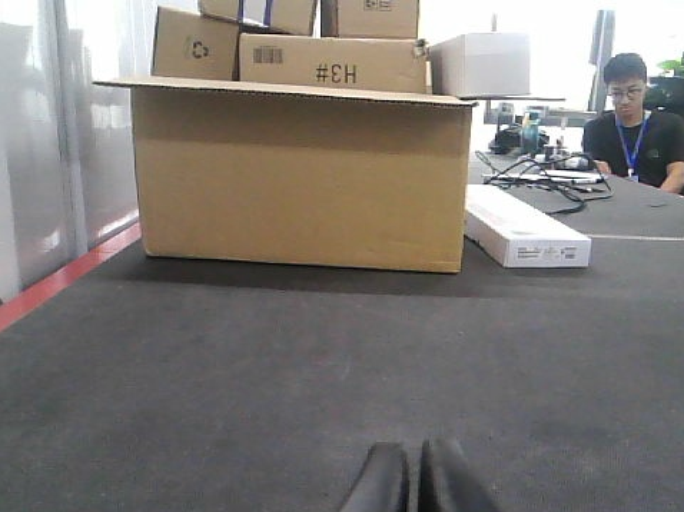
**Compare the depth of the cardboard box located at (259, 172) and the white carton located at (514, 232); which is closer to the camera?**
The cardboard box.

**Okay, and how long is the cardboard box located at (259, 172)?**
0.45 m.

**In the actual world, the white carton located at (514, 232) is how far from the cardboard box located at (259, 172)?**
0.40 m.

